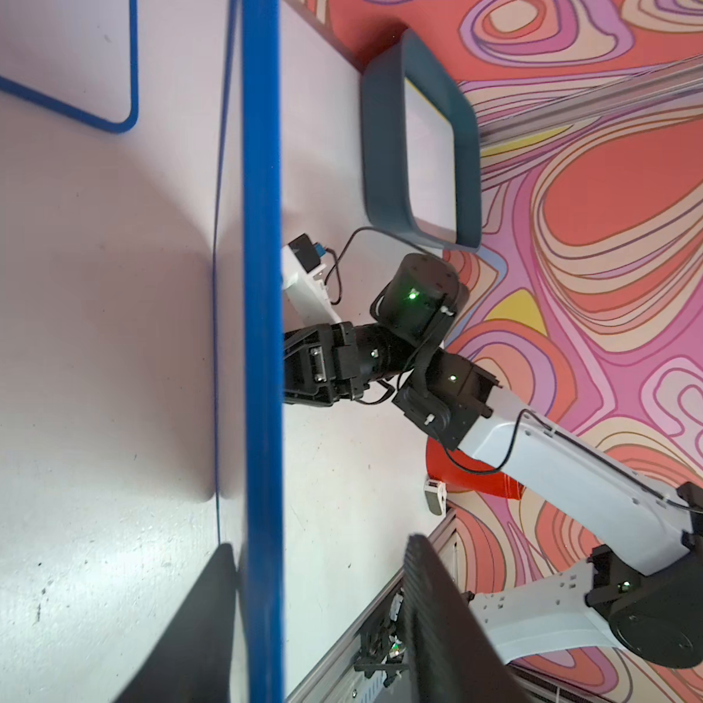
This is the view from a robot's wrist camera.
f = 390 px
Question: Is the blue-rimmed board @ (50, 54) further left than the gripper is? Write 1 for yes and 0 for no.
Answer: 1

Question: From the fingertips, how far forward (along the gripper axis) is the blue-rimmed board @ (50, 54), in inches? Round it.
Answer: ~9 in

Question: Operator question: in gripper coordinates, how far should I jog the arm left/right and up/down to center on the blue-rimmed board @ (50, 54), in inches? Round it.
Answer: left by 6 in and up by 5 in

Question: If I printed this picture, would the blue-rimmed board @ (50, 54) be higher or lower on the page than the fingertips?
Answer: higher

